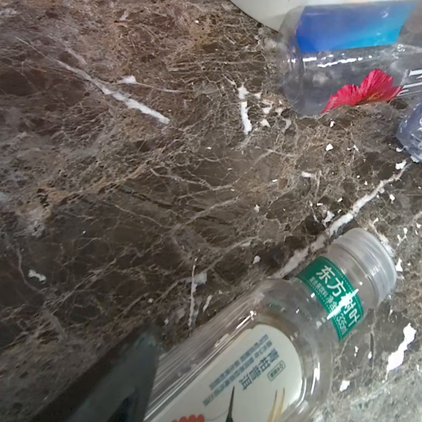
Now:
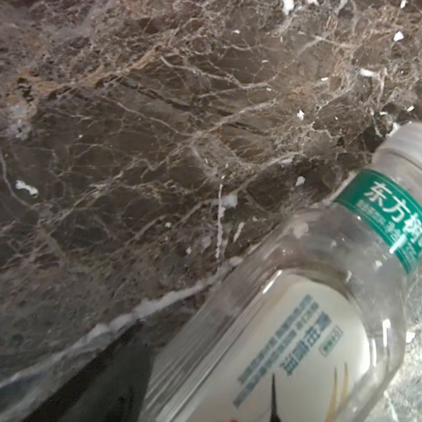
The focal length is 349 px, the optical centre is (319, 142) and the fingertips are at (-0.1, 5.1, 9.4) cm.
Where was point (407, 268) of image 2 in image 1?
[339, 334]
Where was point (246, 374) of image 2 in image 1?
[215, 383]
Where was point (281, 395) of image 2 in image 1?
[236, 403]
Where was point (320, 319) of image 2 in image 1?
[271, 353]
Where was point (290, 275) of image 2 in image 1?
[254, 321]
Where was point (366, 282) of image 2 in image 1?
[307, 337]
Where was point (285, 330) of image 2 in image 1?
[247, 357]
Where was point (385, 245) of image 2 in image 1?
[324, 312]
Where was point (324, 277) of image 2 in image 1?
[273, 323]
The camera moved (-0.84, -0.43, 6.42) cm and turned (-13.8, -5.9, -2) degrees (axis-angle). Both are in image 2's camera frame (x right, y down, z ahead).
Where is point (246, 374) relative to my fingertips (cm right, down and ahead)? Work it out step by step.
Same point in image 1: (215, 383)
Lens distortion: small
Corrected for the turn = (215, 383) rotated by (13.8, 5.9, 2) degrees = (257, 268)
Parallax in y = 268 − 374 = -106 px
Pixels from centre = 268 − 142 = 126 px
Depth = (focal length × move down − pixels from centre × move ahead) / parallax = (349 × (-0.43) − 126 × 6.42) / (-106) = (-150.07 − 808.92) / (-106) = -958.99 / (-106) = 9.0 cm
Right of the camera ≈ -1.9 cm
Down from the camera ≈ 5.6 cm
Offset = (right, down, depth) − fingertips = (-1.9, 5.6, 9.0) − (-0.1, 5.1, 9.4) = (-1.8, 0.5, -0.4) cm
Between the fingers? yes
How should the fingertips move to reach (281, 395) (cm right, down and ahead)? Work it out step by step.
Same point in image 1: (236, 403)
Lens distortion: small
Corrected for the turn = (236, 403) rotated by (13.8, 5.9, 2) degrees = (275, 285)
Parallax in y = 285 − 395 = -110 px
Pixels from centre = 285 − 142 = 143 px
Depth = (focal length × move down − pixels from centre × move ahead) / parallax = (349 × (-0.43) − 143 × 6.42) / (-110) = (-150.07 − 918.06) / (-110) = -1068.13 / (-110) = 9.7 cm
Right of the camera ≈ -1.1 cm
Down from the camera ≈ 6.6 cm
Offset = (right, down, depth) − fingertips = (-1.1, 6.6, 9.7) − (-0.1, 5.1, 9.4) = (-1.0, 1.5, 0.3) cm
Between the fingers? maybe
